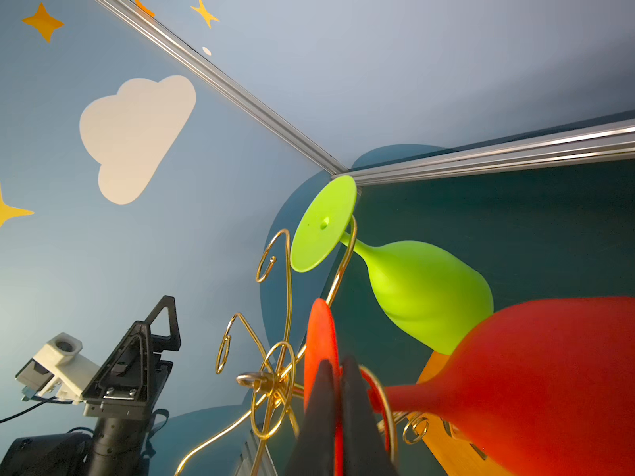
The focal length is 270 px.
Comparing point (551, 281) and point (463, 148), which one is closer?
point (551, 281)

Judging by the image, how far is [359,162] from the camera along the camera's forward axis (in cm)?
72.5

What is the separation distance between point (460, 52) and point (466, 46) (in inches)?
0.46

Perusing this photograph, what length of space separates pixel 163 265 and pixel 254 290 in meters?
0.229

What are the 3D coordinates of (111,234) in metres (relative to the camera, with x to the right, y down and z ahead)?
(-0.445, -0.011, 0.606)

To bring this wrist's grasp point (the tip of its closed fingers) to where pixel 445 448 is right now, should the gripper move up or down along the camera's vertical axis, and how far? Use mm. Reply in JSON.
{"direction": "down", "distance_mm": 218}

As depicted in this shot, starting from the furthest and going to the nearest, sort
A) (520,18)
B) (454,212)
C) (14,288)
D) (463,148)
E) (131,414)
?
1. (14,288)
2. (454,212)
3. (463,148)
4. (131,414)
5. (520,18)

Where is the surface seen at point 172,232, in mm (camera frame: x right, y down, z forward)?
(-341, -16, 657)

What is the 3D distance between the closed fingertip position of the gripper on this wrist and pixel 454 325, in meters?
0.159

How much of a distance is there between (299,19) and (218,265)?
1.789ft

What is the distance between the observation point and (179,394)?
70.8cm

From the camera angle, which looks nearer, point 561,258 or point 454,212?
point 561,258

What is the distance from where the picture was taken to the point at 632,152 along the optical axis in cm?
27.1

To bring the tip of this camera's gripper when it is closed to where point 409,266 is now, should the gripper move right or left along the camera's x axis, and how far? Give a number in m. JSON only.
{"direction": "right", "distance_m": 0.069}

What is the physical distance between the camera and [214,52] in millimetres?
566

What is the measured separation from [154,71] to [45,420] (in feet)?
2.354

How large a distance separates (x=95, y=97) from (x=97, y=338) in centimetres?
47.9

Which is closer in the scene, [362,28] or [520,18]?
[520,18]

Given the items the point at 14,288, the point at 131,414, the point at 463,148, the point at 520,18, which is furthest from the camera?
the point at 14,288

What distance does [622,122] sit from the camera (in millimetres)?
271

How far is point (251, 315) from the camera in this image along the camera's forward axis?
764mm

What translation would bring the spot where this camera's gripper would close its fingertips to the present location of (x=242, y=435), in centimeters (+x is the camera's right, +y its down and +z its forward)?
(-20.9, 46.9, 70.2)

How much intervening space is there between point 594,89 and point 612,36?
0.065 m

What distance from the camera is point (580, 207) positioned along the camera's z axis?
0.346m

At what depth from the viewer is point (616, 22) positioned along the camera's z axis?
0.731ft

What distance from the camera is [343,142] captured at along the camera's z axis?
66.1cm

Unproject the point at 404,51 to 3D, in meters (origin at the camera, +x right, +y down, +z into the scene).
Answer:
(0.123, -0.245, 0.352)
